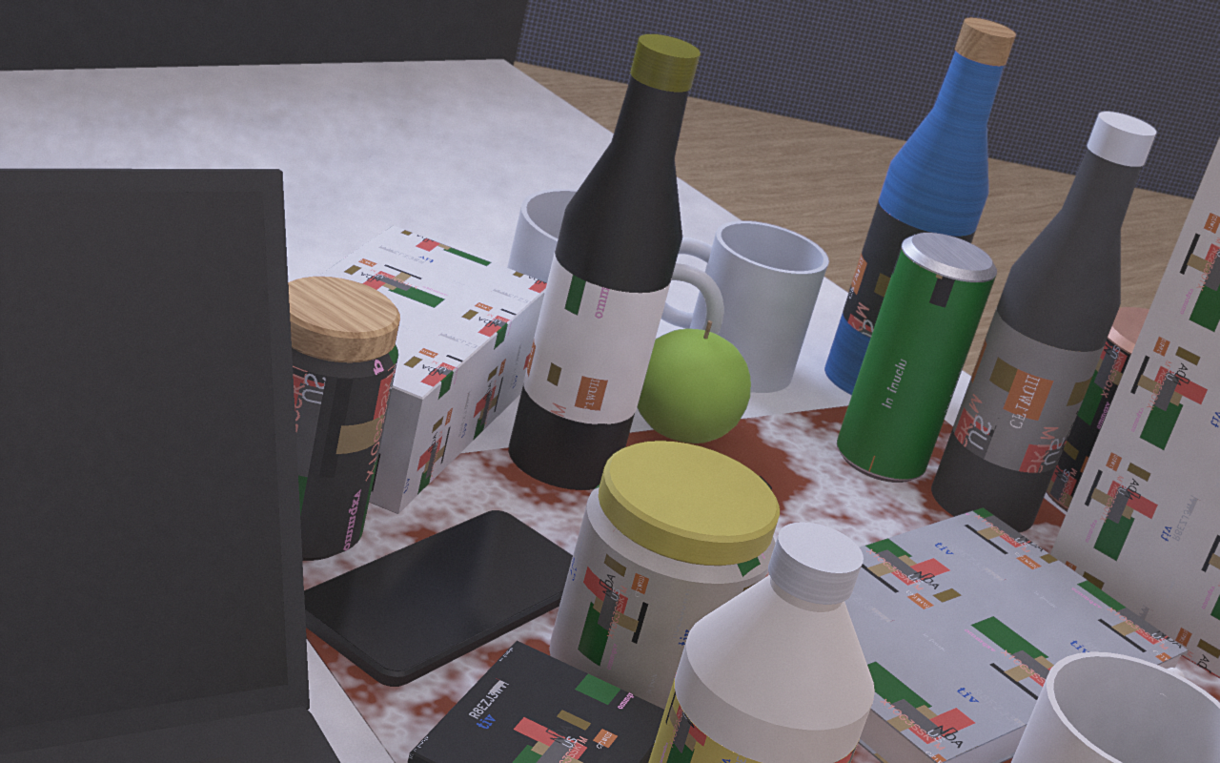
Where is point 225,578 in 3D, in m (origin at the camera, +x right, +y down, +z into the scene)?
(-0.149, 0.077, 0.727)

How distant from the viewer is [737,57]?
11.373ft

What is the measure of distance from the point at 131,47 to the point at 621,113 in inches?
22.19

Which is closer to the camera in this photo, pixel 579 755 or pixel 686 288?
pixel 579 755

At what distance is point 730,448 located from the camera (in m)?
1.040

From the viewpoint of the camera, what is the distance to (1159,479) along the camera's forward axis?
3.089ft

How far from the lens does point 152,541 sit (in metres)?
0.711

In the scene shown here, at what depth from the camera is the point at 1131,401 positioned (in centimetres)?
94.2

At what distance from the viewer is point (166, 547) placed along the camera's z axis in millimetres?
714

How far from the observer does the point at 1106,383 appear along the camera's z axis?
103.2cm

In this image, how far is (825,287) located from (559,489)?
1.250 feet

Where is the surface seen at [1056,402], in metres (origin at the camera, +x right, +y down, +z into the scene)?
(0.236, 0.011, 0.989)

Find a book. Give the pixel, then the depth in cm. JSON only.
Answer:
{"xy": [975, 637], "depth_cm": 88.9}

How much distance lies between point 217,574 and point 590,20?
279.2cm

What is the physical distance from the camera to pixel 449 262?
1.010 metres

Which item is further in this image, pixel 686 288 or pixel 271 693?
pixel 686 288

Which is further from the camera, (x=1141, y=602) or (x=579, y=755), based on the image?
(x=1141, y=602)

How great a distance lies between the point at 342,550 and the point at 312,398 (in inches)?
3.37

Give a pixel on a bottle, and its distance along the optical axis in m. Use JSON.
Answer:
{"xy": [1045, 339], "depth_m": 0.973}
